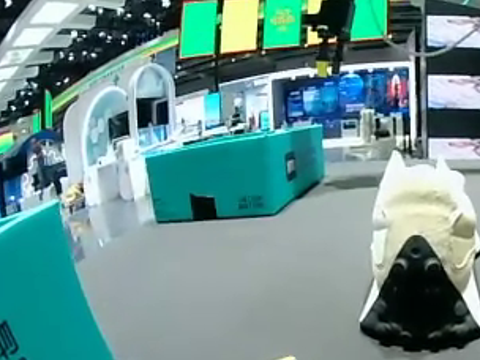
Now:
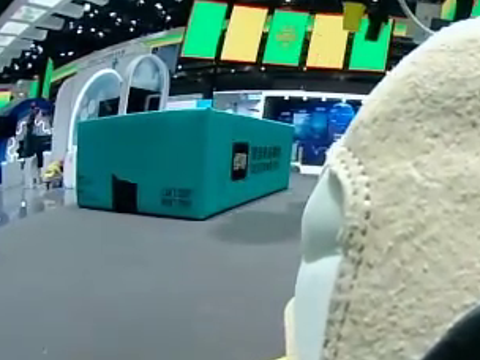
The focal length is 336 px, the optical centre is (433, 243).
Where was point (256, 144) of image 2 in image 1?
[299, 149]
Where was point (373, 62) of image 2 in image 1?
[374, 30]
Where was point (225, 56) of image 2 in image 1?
[224, 49]
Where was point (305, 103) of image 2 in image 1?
[313, 80]
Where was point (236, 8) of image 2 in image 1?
[226, 2]
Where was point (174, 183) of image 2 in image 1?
[247, 192]
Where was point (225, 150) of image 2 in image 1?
[280, 161]
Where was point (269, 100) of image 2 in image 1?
[276, 83]
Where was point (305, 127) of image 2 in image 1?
[316, 102]
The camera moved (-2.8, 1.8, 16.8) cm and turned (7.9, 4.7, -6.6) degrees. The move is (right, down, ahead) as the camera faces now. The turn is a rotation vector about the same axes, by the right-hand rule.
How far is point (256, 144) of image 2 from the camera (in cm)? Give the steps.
In image 1: (299, 149)
Lens distortion: too large to triangulate
Depth: about 48.0 cm
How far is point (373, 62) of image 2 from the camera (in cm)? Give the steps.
In image 1: (374, 30)
Lens distortion: too large to triangulate
Depth: about 576.2 cm
